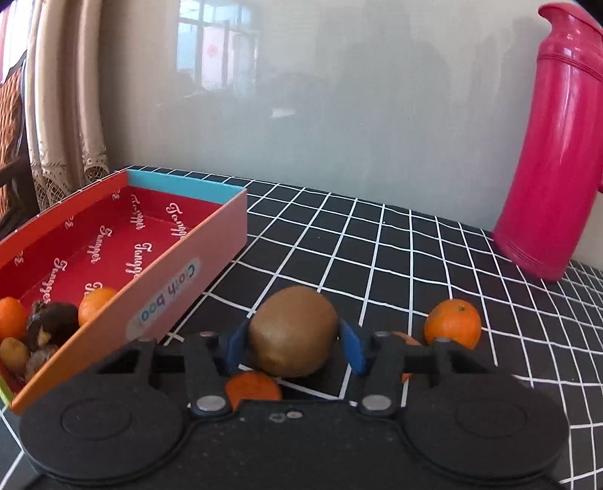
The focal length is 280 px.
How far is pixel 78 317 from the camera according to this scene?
14.0cm

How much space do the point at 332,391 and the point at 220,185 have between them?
193mm

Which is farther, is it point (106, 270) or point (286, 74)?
point (286, 74)

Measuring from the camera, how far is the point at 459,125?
0.31m

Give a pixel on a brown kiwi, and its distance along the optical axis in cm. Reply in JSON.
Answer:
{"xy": [293, 331], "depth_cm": 11.8}

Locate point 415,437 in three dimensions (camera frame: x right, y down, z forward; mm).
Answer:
(24, 36, 43)

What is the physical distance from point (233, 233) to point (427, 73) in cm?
33.3

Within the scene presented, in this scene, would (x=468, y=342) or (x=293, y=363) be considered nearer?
(x=293, y=363)

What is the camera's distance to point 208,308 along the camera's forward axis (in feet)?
0.65

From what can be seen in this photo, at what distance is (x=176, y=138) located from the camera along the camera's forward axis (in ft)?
1.53

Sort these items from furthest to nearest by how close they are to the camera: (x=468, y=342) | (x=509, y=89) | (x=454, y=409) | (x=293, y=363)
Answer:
(x=509, y=89), (x=468, y=342), (x=293, y=363), (x=454, y=409)

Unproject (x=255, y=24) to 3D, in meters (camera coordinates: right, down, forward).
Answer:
(-0.063, -0.357, 0.320)

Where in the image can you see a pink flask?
[554,151]

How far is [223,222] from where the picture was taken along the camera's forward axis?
21.1 centimetres

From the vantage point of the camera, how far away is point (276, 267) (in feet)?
0.81

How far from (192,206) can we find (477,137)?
0.38 metres

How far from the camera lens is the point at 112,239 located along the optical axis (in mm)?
254

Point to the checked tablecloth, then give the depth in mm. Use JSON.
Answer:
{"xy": [377, 244], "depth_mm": 291}

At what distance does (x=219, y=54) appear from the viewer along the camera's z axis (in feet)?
1.19

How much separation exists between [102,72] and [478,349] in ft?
2.65

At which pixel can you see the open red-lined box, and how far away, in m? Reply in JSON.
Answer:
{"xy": [196, 259], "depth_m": 0.188}
